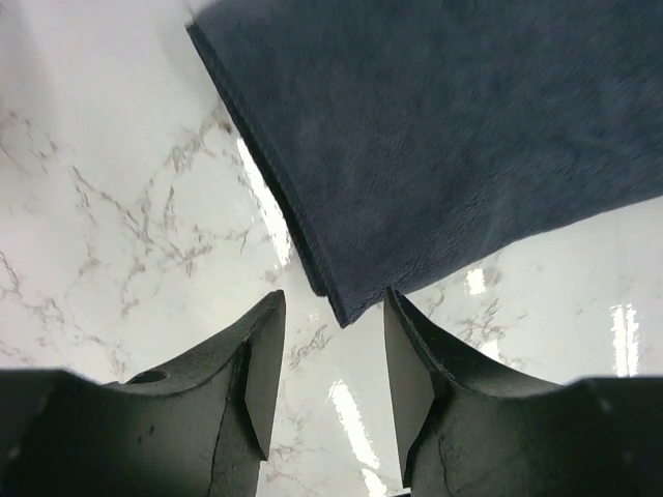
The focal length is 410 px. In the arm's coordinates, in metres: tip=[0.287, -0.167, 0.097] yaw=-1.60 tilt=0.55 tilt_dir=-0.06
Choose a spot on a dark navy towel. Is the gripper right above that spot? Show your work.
Dark navy towel: pixel (422, 134)
Spot straight below the gripper: (331, 242)
Error right in the image ~ 0.045 m
Error up in the image ~ 0.055 m
Image right, in the arm's axes = (cos(yaw), sin(yaw)) = (cos(-1.60), sin(-1.60)) = (-0.029, -1.000)
Image up, in the arm's axes = (-sin(yaw), cos(yaw)) = (1.000, -0.029)
Move = error right * image right + error up * image up = 0.045 * (-0.029, -1.000) + 0.055 * (1.000, -0.029) = (0.054, -0.047) m
Target = tip + move = (0.287, -0.167) + (0.054, -0.047) = (0.341, -0.214) m
Length of the move = sqrt(0.054**2 + (-0.047)**2) = 0.072 m
Lined up (within 0.02 m)? 0.072 >= 0.02, so no
